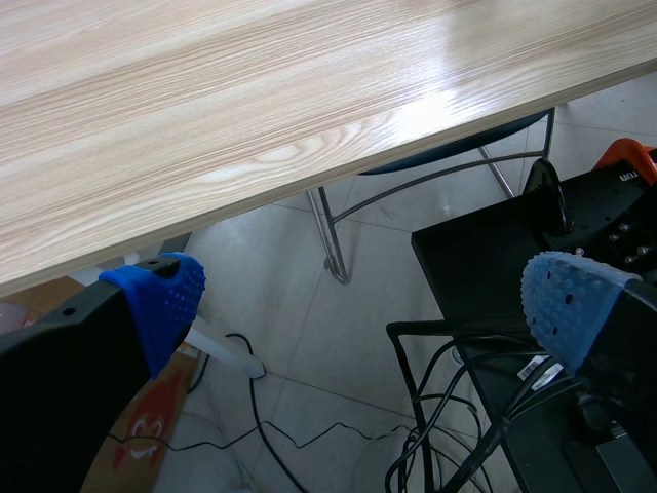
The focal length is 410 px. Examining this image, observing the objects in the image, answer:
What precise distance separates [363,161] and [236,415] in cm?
82.0

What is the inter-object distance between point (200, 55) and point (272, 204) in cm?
79.9

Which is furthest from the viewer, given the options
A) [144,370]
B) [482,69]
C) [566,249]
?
[566,249]

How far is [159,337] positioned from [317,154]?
0.237 m

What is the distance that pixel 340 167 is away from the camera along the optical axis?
30.6 centimetres

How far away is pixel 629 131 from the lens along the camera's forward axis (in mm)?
1098

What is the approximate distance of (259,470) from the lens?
88.9cm

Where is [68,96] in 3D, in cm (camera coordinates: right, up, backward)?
(-25.4, 15.3, -38.6)

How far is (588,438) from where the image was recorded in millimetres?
402

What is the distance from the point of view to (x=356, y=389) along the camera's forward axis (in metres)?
0.931

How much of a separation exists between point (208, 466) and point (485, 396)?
0.727 metres

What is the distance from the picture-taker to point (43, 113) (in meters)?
0.379

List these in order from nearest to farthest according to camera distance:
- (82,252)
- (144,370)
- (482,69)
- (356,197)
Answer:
(144,370) → (82,252) → (482,69) → (356,197)

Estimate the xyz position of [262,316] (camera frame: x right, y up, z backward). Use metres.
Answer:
(-0.177, -0.161, -1.041)

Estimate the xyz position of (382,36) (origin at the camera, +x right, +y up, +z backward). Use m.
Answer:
(0.046, 0.196, -0.359)

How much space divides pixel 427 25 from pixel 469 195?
797mm

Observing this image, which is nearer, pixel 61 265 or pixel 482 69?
pixel 61 265

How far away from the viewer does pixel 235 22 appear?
1.307 feet

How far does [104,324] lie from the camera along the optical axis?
81 mm

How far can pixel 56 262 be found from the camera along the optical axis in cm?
30.2

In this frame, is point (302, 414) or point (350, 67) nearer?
point (350, 67)

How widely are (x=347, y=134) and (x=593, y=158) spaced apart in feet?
3.423

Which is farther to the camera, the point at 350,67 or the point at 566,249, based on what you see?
the point at 566,249
